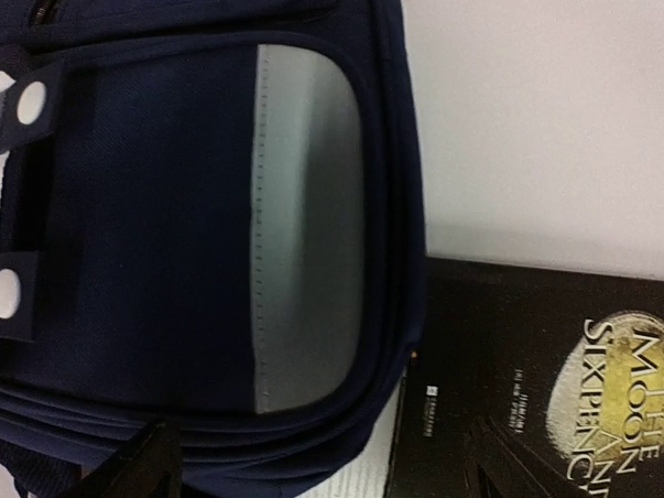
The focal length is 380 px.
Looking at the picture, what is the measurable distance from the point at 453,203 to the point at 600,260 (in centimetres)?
10.4

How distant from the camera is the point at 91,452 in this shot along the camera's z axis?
10.5 cm

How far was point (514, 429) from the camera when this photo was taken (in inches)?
6.38

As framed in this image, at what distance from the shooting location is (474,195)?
8.32 inches

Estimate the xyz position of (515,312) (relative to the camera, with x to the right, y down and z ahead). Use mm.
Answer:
(94, 32, 177)

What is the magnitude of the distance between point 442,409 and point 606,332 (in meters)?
0.103

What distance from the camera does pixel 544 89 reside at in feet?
0.739

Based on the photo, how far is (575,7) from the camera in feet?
0.804

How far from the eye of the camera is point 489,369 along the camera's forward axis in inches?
6.75

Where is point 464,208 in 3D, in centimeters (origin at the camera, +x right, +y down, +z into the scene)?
(7.6, -2.3, 21.0)

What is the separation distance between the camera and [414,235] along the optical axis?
0.456ft

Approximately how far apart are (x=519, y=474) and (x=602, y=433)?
14.8 centimetres

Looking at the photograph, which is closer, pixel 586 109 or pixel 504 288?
pixel 504 288

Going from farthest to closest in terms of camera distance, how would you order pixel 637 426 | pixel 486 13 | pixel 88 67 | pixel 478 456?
1. pixel 486 13
2. pixel 637 426
3. pixel 88 67
4. pixel 478 456

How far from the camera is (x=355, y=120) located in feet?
0.470

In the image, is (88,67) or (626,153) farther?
(626,153)

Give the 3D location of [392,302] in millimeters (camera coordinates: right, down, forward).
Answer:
(22, 19, 133)

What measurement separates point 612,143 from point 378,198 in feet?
0.675

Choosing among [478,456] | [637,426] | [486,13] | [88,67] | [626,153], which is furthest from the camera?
[486,13]

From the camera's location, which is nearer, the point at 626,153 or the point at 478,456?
the point at 478,456

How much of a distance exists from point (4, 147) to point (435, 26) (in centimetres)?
27.5

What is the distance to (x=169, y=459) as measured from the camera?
0.090 meters

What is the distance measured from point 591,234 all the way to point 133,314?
0.245 m
